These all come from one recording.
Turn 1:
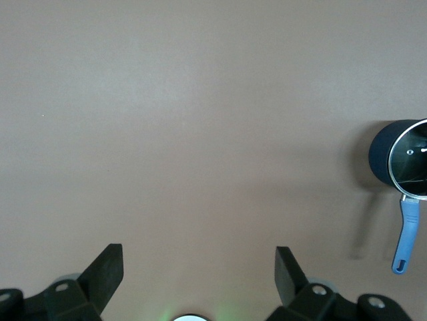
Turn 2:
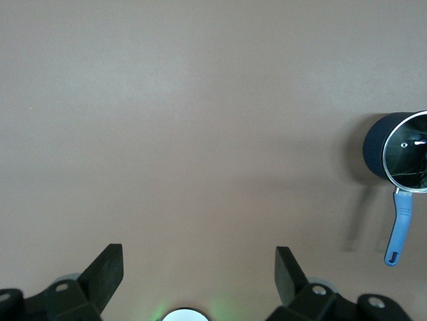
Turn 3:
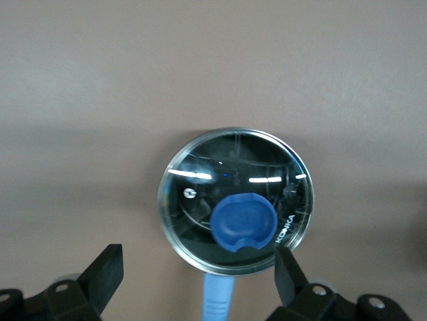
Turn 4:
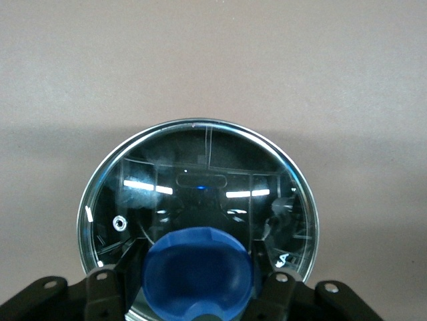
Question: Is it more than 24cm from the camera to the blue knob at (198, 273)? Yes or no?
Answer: no

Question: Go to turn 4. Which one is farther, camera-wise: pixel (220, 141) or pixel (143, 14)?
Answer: pixel (143, 14)

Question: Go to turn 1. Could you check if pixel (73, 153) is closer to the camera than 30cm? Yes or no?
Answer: no

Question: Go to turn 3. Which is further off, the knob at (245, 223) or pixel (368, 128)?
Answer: pixel (368, 128)

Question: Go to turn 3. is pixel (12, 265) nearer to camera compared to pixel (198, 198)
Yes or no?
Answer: no

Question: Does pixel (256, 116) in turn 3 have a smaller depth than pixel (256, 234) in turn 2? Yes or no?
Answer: yes

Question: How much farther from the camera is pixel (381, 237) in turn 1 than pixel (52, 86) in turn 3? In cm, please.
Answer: 31.2

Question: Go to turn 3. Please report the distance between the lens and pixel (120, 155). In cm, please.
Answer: 35.5

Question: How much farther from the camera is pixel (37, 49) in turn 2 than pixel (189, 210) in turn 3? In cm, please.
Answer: 27.6

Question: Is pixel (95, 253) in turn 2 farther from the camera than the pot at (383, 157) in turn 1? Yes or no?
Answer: yes

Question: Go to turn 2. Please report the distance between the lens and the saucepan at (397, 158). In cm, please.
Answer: 59.4

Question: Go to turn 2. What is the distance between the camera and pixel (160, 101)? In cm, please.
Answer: 59.9

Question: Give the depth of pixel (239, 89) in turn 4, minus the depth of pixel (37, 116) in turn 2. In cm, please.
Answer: -36.2

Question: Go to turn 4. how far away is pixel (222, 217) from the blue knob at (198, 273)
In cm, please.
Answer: 6.3

